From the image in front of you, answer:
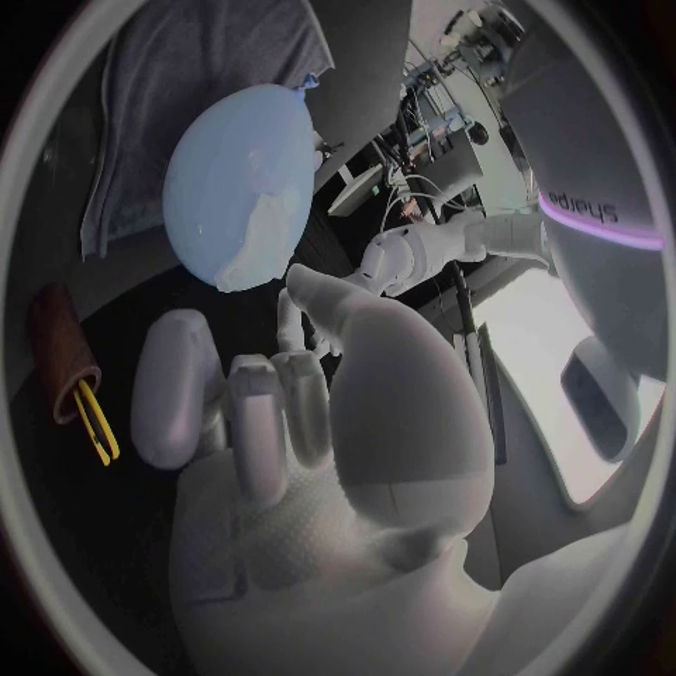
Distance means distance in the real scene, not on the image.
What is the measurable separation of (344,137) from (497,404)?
74.5 cm

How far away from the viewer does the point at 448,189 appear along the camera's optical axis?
107.6 centimetres

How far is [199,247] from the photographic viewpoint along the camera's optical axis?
0.145m

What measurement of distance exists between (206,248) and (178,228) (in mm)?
34

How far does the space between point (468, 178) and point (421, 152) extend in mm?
374

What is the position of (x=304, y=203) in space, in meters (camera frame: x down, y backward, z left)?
(-0.116, -0.185, 0.030)

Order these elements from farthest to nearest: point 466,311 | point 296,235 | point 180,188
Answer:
point 466,311 → point 296,235 → point 180,188

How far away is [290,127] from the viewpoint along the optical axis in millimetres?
130

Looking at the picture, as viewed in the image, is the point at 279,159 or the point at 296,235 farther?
the point at 296,235

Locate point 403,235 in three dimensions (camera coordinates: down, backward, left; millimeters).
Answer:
(-174, -367, -150)

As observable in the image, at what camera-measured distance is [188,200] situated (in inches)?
4.71

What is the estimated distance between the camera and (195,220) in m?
0.129

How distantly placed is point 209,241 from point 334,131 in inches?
16.79

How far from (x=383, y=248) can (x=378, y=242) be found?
1.5cm

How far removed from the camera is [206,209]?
12.7 cm

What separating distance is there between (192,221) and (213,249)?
0.030 m

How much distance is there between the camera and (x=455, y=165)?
0.990 metres

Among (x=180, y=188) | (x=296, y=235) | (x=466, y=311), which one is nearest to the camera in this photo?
(x=180, y=188)

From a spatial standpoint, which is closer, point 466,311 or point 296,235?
point 296,235

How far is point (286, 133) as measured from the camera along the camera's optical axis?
12.9cm

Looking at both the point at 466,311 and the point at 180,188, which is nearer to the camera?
the point at 180,188

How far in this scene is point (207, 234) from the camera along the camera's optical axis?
0.139m

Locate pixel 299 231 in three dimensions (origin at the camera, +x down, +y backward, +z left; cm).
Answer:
(-9.7, -20.2, 3.8)
